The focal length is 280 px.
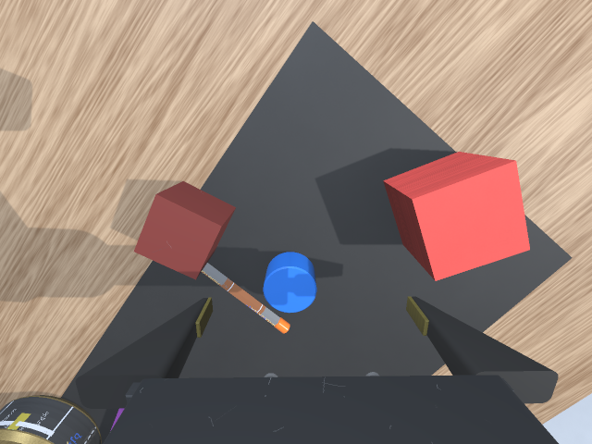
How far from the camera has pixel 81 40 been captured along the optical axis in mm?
151

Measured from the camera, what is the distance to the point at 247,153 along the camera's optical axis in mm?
168

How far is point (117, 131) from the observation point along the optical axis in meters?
0.17

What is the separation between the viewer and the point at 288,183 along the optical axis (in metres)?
0.17

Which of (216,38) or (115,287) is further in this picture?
(115,287)

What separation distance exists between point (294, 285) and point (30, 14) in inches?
7.95

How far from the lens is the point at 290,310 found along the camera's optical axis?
17.7cm

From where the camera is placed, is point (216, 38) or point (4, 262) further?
point (4, 262)

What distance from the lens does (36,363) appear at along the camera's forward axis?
221 mm

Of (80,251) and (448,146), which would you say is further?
(80,251)

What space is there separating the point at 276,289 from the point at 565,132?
192 mm

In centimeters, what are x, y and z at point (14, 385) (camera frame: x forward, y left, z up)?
(22.8, 22.7, -13.2)

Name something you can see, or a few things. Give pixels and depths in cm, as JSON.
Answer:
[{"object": "pencil", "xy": [246, 298], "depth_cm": 19.2}, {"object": "cylinder", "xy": [289, 282], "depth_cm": 17.1}, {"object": "block", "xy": [183, 228], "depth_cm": 14.6}]

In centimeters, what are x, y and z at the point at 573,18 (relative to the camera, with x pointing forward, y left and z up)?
(14.6, -14.3, 10.5)

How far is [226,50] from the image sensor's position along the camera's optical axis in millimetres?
152

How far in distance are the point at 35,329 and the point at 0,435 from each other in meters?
0.07

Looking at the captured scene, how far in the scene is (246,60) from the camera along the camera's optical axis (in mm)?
153

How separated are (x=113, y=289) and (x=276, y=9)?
203 mm
